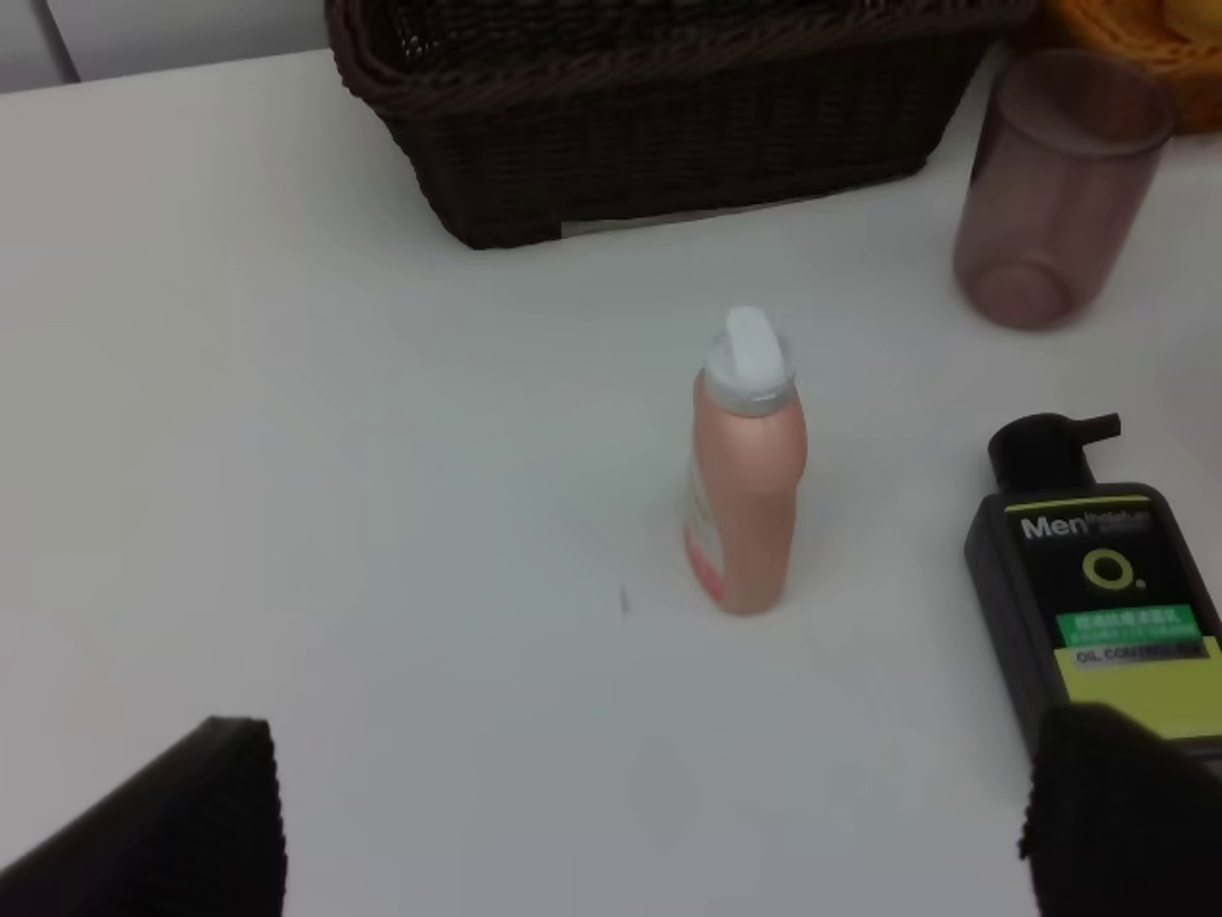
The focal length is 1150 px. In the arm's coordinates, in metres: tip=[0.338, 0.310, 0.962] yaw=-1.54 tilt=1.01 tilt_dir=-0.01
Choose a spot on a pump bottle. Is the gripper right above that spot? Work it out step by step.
Pump bottle: at (1106, 612)
Spot straight below the gripper: below the picture
Gap right in the picture ≈ 0.164 m
Gap up in the picture ≈ 0.126 m
Picture right, in the arm's axes = (cos(yaw), sin(yaw)) = (cos(-1.54), sin(-1.54)) = (0.031, -1.000)
Picture up, in the arm's axes = (-sin(yaw), cos(yaw)) = (1.000, 0.031)
Move = gap right × picture right + gap up × picture up = 0.164 × (0.031, -1.000) + 0.126 × (1.000, 0.031) = (0.131, -0.160) m
Target = tip + move = (0.338, 0.310) + (0.131, -0.160) = (0.469, 0.150) m
Length of the move = √(0.131² + (-0.160)²) = 0.207 m
Lined up (within 0.02 m)? 0.207 ≥ 0.02, so no
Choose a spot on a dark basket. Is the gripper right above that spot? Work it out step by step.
Dark basket: at (667, 115)
Spot straight below the gripper: below the picture
Gap right in the picture ≈ 0.031 m
Gap up in the picture ≈ 0.350 m
Picture right, in the arm's axes = (cos(yaw), sin(yaw)) = (cos(-1.54), sin(-1.54)) = (0.031, -1.000)
Picture up, in the arm's axes = (-sin(yaw), cos(yaw)) = (1.000, 0.031)
Move = gap right × picture right + gap up × picture up = 0.031 × (0.031, -1.000) + 0.350 × (1.000, 0.031) = (0.351, -0.020) m
Target = tip + move = (0.338, 0.310) + (0.351, -0.020) = (0.689, 0.290) m
Length of the move = √(0.351² + (-0.020)²) = 0.352 m
Lined up (within 0.02 m)? 0.352 ≥ 0.02, so no
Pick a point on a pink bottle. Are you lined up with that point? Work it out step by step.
Pink bottle: at (743, 478)
Spot straight below the gripper: below the picture
Gap right in the picture ≈ 0.046 m
Gap up in the picture ≈ 0.154 m
Picture right, in the arm's axes = (cos(yaw), sin(yaw)) = (cos(-1.54), sin(-1.54)) = (0.031, -1.000)
Picture up, in the arm's axes = (-sin(yaw), cos(yaw)) = (1.000, 0.031)
Move = gap right × picture right + gap up × picture up = 0.046 × (0.031, -1.000) + 0.154 × (1.000, 0.031) = (0.155, -0.041) m
Target = tip + move = (0.338, 0.310) + (0.155, -0.041) = (0.493, 0.269) m
Length of the move = √(0.155² + (-0.041)²) = 0.160 m
Lined up (within 0.02 m)? 0.160 ≥ 0.02, so no
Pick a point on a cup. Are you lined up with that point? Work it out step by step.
Cup: at (1054, 191)
Spot straight below the gripper: below the picture
Gap right in the picture ≈ 0.170 m
Gap up in the picture ≈ 0.283 m
Picture right, in the arm's axes = (cos(yaw), sin(yaw)) = (cos(-1.54), sin(-1.54)) = (0.031, -1.000)
Picture up, in the arm's axes = (-sin(yaw), cos(yaw)) = (1.000, 0.031)
Move = gap right × picture right + gap up × picture up = 0.170 × (0.031, -1.000) + 0.283 × (1.000, 0.031) = (0.288, -0.161) m
Target = tip + move = (0.338, 0.310) + (0.288, -0.161) = (0.626, 0.149) m
Length of the move = √(0.288² + (-0.161)²) = 0.330 m
Lined up (within 0.02 m)? 0.330 ≥ 0.02, so no
